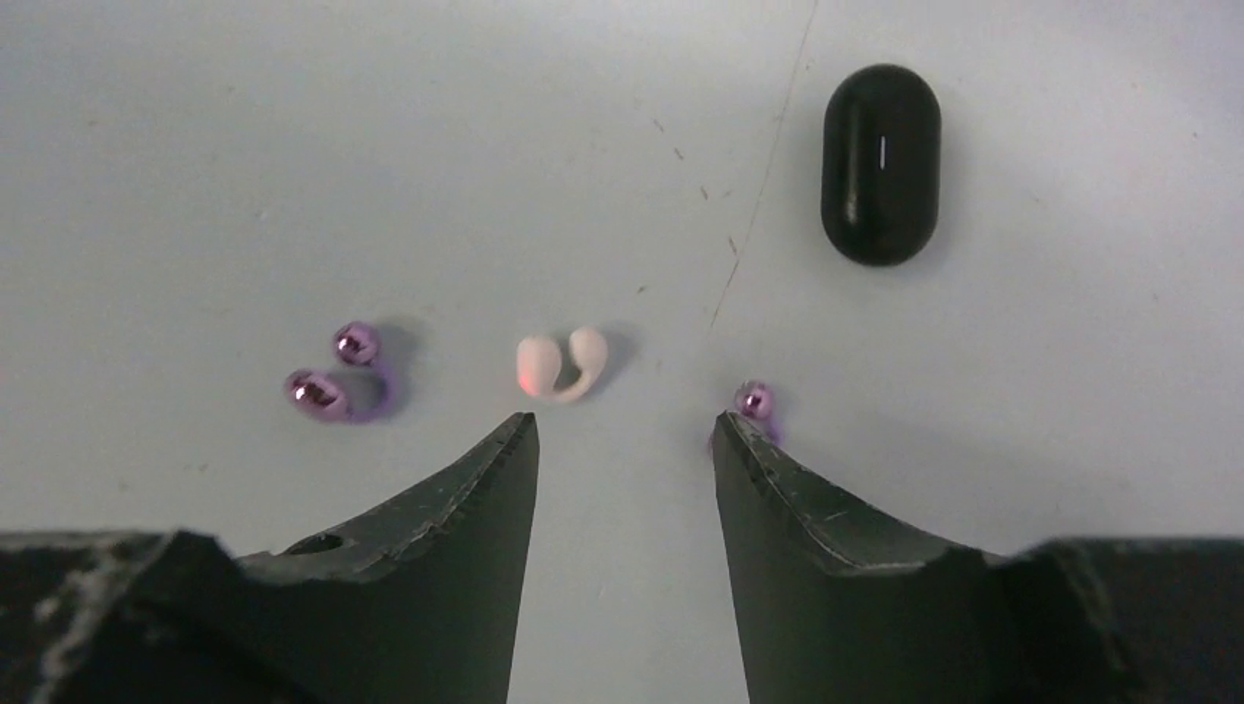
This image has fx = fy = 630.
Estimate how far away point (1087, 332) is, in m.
0.244
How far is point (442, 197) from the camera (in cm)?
19.1
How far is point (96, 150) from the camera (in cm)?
17.2
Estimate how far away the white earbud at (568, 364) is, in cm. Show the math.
Actual size ≈ 2.7 cm
Edge pixels: (517, 364), (605, 364)
Size in the image = 605 − 517 = 88 px
Distance from the camera = focal length × actual size / size in the image = 630 × 2.7 / 88 = 19.3 cm
